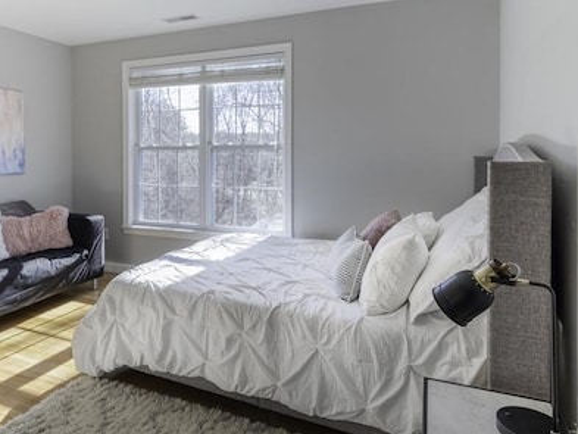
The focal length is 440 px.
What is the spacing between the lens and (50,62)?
422cm

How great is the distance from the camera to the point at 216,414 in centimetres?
217

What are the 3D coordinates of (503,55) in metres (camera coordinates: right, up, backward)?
(1.46, 1.12, -3.07)

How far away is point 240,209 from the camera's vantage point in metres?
4.09

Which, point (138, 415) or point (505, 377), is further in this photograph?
point (138, 415)

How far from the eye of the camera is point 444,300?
115 centimetres

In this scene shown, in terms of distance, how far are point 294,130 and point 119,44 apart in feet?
6.98

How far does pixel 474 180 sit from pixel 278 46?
190cm

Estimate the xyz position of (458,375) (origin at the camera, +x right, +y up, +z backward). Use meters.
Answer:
(0.62, -0.59, -1.75)

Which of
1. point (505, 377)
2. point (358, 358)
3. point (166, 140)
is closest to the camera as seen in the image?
point (505, 377)

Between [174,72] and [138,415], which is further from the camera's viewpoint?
[174,72]

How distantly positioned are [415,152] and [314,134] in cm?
82

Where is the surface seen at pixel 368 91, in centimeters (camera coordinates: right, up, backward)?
(62, 101, -350)

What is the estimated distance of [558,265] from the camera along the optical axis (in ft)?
5.51

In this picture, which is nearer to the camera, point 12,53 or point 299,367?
point 299,367

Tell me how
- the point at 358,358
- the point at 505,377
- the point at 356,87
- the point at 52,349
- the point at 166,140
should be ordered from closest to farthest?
the point at 505,377 < the point at 358,358 < the point at 52,349 < the point at 356,87 < the point at 166,140

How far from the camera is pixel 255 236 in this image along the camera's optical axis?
11.9ft

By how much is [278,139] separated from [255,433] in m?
2.48

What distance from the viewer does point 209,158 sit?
163 inches

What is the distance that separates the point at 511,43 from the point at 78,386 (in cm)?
324

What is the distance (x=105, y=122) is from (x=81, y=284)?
1.69 m

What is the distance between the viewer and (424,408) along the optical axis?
1392mm

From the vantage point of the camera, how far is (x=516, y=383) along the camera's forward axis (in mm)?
1572
